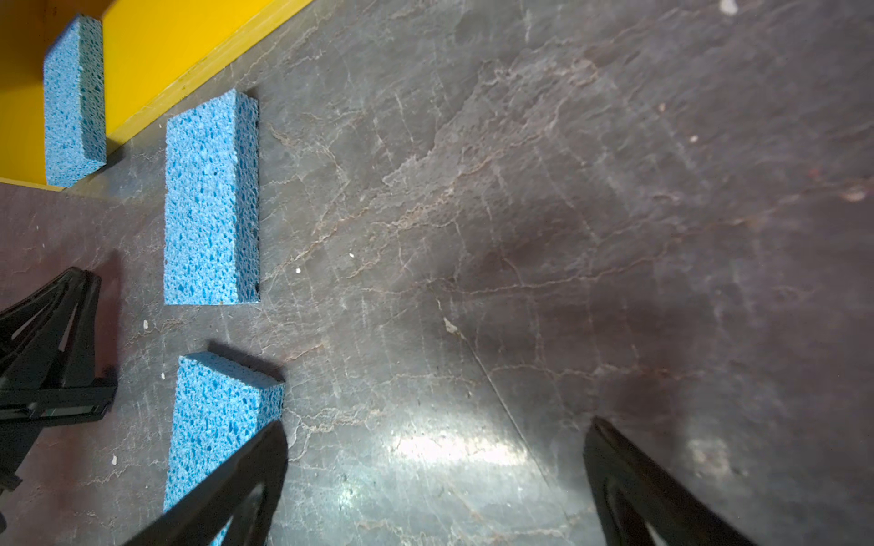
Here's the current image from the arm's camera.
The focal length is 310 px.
<question>After going 0.1 m forward, am I still short of the corner blue sponge located at (229,399)? True or false?</question>
<answer>false</answer>
<question>Is the corner blue sponge located at (229,399) positioned to the left or right of the gripper in this frame?</question>
<answer>left</answer>
